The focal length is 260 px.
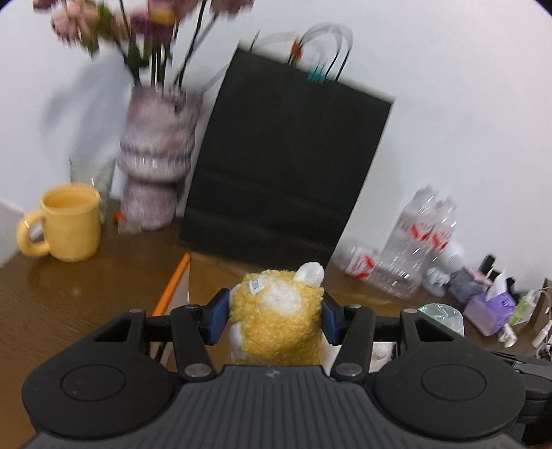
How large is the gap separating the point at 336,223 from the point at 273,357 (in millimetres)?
316

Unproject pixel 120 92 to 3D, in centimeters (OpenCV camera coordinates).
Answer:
(-31.4, -28.5, 40.0)

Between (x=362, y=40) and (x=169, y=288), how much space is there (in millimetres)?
517

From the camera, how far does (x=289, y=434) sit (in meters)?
0.039

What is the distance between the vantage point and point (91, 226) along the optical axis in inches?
11.27

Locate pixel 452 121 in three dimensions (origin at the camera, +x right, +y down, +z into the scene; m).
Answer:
(0.394, -0.248, 0.437)

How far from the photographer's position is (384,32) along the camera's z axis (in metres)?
0.362

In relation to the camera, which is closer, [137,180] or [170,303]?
[170,303]

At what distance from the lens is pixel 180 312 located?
0.095 meters

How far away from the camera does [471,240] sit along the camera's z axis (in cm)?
57.1

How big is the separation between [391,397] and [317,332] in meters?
0.080

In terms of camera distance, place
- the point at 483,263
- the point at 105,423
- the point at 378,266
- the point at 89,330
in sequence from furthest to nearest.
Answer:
the point at 483,263 > the point at 378,266 > the point at 89,330 > the point at 105,423

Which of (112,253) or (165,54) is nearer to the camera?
(165,54)

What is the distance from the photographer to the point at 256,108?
337mm

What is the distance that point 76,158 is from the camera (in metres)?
0.446

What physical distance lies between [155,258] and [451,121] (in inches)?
25.35

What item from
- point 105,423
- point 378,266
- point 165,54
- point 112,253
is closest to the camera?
point 105,423

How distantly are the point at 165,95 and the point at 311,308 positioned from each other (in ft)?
1.119

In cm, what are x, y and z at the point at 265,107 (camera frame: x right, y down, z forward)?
(-1.4, -17.7, 33.8)

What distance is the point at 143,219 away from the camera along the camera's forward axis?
1.312 feet

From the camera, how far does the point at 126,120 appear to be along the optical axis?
1.083 feet

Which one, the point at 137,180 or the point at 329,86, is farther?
the point at 137,180

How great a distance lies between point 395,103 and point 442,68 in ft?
0.530
